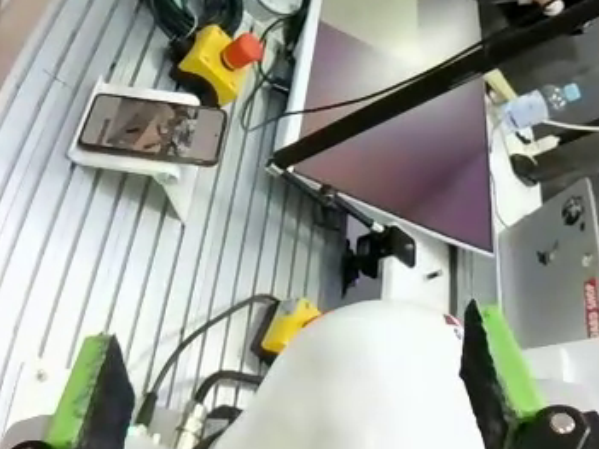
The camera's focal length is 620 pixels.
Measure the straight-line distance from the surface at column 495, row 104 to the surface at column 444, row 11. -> 222 millimetres.
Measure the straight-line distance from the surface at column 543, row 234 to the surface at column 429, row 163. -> 258 millimetres.
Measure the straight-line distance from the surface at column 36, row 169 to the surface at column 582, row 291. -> 787 millimetres.
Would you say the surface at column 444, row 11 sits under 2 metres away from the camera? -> Yes.
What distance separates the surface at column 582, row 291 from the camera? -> 893 millimetres.
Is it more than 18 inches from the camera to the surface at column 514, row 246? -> Yes.
